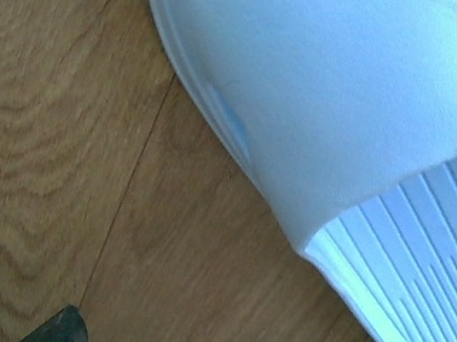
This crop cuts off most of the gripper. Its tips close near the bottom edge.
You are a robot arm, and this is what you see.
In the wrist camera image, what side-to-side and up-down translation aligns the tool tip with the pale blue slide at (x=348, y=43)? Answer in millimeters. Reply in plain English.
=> Centering the claw on the pale blue slide means moving it 14 millimeters to the right and 33 millimeters up.
